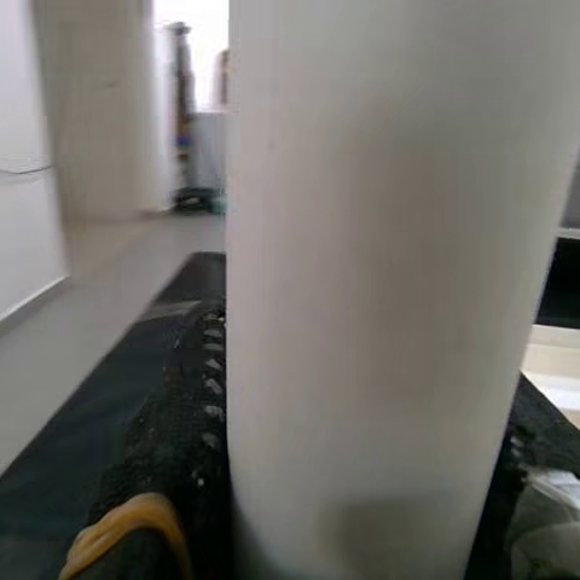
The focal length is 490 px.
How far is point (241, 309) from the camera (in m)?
0.055
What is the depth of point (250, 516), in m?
0.059
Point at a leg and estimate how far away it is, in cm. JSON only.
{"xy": [400, 277], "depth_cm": 5.0}
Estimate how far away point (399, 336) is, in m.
0.050
